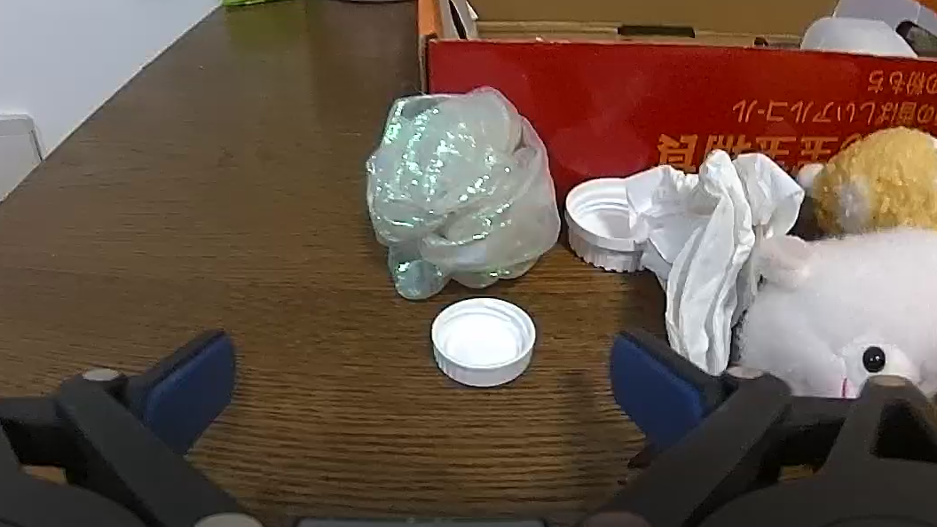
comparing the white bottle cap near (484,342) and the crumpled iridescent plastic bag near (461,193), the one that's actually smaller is the white bottle cap.
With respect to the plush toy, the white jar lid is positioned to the left in the frame.
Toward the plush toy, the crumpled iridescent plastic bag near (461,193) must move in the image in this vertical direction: down.
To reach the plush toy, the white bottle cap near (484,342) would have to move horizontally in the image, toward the right.
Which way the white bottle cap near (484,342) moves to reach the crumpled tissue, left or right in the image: right.
